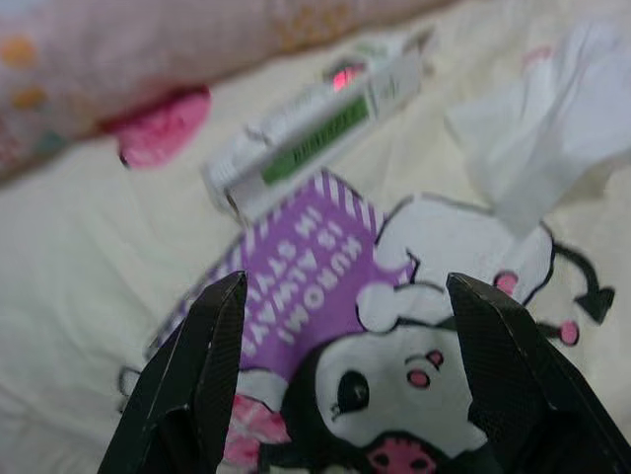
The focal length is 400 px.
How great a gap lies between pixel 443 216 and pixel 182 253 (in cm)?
14.0

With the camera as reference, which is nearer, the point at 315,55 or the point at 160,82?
the point at 160,82

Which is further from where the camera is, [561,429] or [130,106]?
[130,106]

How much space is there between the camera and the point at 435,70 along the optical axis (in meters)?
0.257

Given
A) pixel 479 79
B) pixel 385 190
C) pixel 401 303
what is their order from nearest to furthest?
pixel 401 303, pixel 385 190, pixel 479 79

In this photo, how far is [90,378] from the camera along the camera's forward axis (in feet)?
0.714

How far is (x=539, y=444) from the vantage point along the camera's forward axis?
7.1 cm

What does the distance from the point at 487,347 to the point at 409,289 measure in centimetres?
10.9

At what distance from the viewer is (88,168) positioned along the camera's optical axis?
0.237 m

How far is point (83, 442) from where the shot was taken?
252 mm

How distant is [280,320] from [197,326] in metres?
0.119

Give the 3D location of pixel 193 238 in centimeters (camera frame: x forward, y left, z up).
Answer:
(21.5, 6.5, 0.0)

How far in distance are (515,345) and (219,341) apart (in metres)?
0.059

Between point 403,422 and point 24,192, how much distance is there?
0.819 feet

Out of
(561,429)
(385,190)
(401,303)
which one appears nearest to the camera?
(561,429)

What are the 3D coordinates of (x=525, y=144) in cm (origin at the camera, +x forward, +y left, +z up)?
(20.0, -10.8, 4.8)

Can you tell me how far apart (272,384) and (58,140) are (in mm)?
188

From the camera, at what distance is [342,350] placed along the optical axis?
0.194m

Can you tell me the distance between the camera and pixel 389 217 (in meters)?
0.213

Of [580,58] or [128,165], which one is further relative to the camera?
[128,165]

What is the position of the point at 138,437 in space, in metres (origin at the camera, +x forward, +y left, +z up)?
(0.061, 0.027, -0.030)

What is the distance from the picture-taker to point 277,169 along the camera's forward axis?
0.210 metres

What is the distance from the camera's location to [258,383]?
199mm
